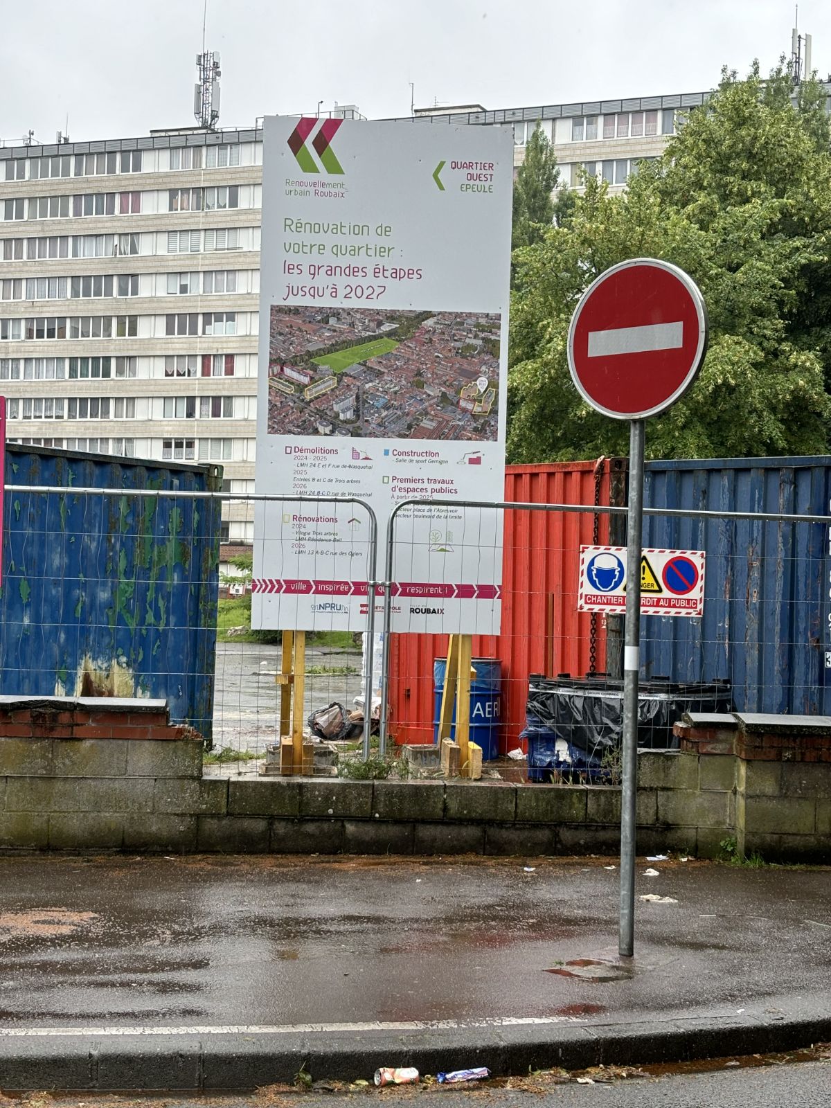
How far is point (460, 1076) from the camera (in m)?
4.738
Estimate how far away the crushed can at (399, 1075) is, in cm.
467.2
